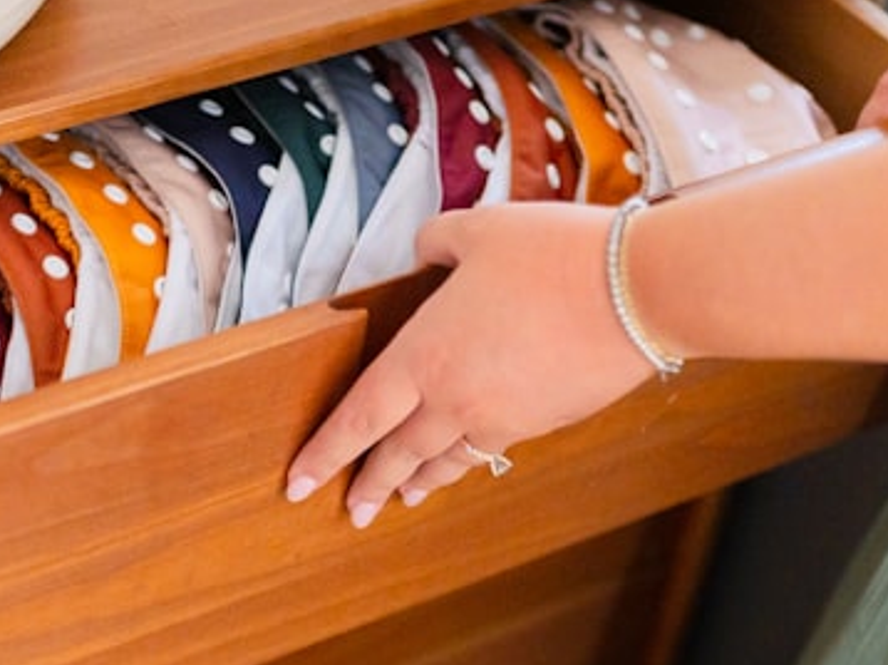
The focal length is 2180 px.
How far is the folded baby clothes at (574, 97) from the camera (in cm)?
102.6
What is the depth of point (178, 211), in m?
0.95
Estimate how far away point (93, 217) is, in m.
0.93
